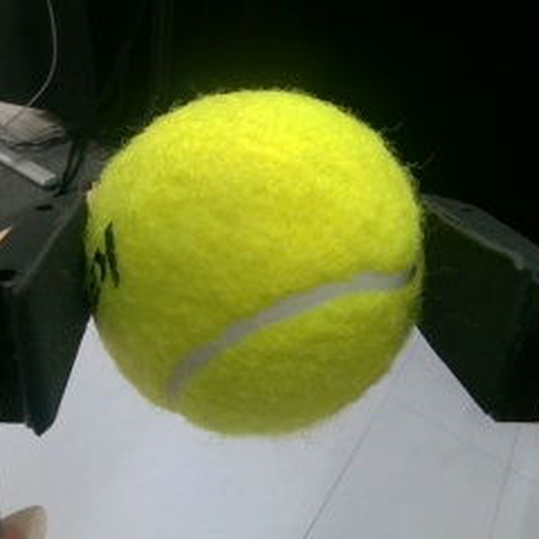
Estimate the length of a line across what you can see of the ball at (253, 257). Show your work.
Physical size: about 6.3 cm
Opposite edges: (253, 90), (253, 434)
Size in pixels = 434 - 90 = 344 px
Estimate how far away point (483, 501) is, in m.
0.321
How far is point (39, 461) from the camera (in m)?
0.304
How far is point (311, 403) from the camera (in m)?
0.086
